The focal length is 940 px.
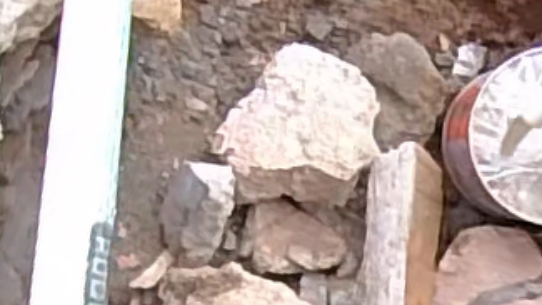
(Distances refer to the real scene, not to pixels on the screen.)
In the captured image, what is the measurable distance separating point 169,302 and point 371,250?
12.6 cm

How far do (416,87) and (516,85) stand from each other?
0.306ft

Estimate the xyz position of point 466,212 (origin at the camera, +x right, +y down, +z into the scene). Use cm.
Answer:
(12.8, 3.9, 61.5)

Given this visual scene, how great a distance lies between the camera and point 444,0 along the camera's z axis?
623 mm

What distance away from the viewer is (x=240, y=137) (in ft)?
1.950

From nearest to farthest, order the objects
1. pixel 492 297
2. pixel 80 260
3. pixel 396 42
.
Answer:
1. pixel 80 260
2. pixel 492 297
3. pixel 396 42

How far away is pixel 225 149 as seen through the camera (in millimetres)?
594

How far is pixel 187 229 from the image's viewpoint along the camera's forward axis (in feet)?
1.856

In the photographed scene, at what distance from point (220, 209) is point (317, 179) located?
0.063 m

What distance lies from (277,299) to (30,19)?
9.22 inches

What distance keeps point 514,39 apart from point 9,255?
0.351 metres

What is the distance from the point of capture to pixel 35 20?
0.417 meters

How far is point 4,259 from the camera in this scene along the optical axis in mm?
534

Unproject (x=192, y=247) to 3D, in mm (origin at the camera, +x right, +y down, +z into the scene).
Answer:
(-47, 57, 572)

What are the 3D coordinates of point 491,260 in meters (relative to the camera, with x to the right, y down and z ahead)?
(0.132, 0.065, 0.565)

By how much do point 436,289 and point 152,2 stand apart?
25.4 centimetres

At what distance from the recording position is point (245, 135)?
593 mm

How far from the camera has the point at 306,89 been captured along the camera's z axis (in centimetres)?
59.3

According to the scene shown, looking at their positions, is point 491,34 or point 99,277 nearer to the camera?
point 99,277

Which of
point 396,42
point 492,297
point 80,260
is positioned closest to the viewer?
point 80,260

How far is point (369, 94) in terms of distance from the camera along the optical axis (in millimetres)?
592

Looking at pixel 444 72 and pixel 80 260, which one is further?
pixel 444 72

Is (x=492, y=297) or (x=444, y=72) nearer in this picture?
(x=492, y=297)
